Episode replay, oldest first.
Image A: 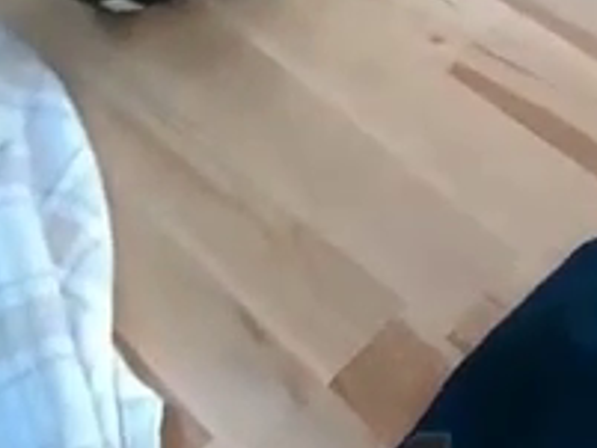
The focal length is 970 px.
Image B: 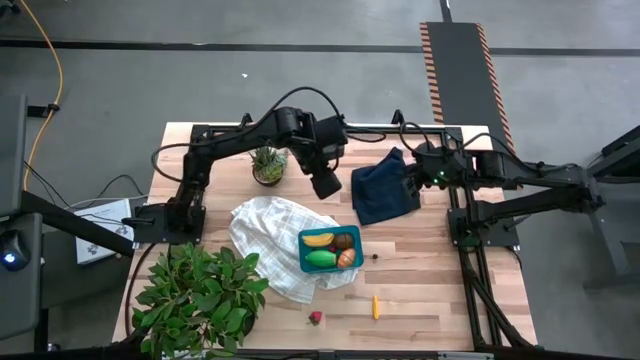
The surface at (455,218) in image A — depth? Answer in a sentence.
The camera is separated from the surface at (455,218) in image A by 15.5 inches.

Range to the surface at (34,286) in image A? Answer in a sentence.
The distance from the camera to the surface at (34,286) in image A is 16.1 inches.

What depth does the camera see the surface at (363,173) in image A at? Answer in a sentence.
The surface at (363,173) in image A lies at roughly 16.6 inches from the camera.

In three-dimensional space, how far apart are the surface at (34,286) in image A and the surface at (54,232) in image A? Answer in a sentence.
The surface at (54,232) in image A lies at a distance from the surface at (34,286) in image A of about 1.2 inches.

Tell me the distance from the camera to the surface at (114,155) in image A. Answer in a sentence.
The camera depth at the surface at (114,155) in image A is 18.6 inches.

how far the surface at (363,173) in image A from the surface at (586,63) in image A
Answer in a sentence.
distance from the surface at (363,173) in image A to the surface at (586,63) in image A is roughly 4.2 inches

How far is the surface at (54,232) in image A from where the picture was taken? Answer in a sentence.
The surface at (54,232) in image A sits 17.1 inches from the camera.

